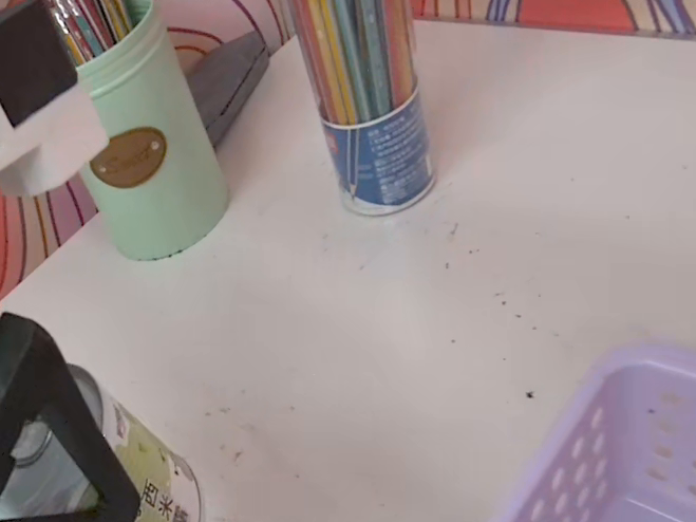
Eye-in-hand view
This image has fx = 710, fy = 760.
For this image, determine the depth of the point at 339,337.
46.1 cm
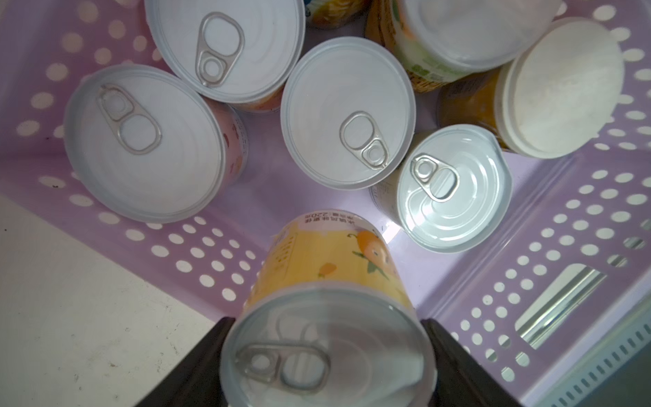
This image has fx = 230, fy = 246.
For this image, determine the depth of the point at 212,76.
12.0 cm
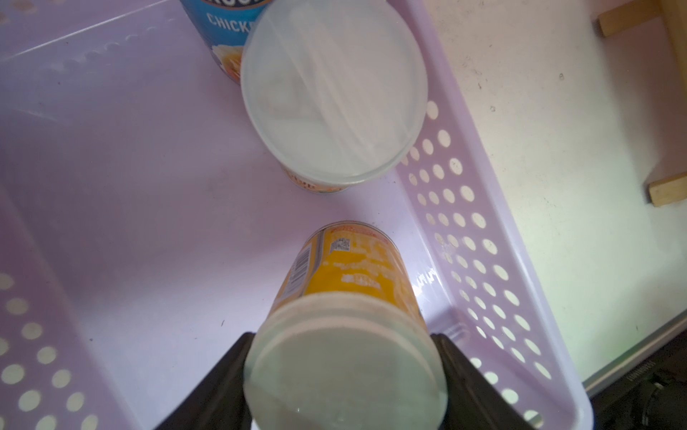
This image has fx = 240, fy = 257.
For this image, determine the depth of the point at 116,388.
15.6 cm
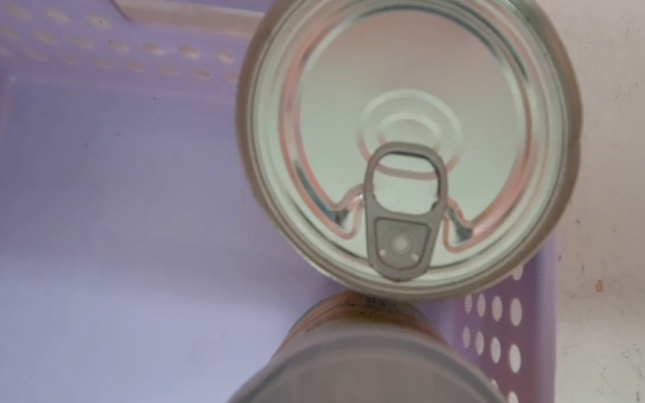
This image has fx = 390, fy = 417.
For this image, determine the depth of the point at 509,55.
10.0 cm
